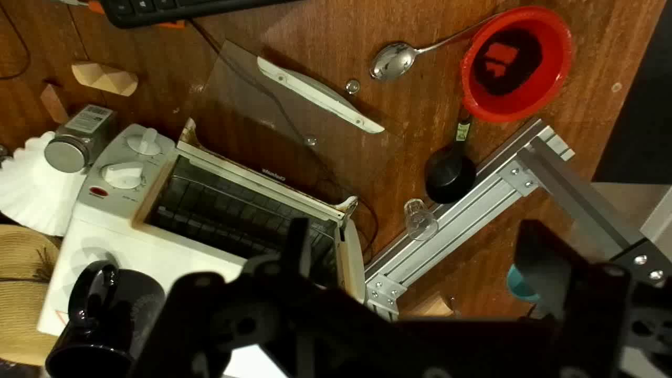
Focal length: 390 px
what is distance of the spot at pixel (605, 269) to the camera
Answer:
116 millimetres
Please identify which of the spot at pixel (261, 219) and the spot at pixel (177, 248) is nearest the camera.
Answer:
The spot at pixel (177, 248)
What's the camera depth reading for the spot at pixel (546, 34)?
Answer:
499 millimetres
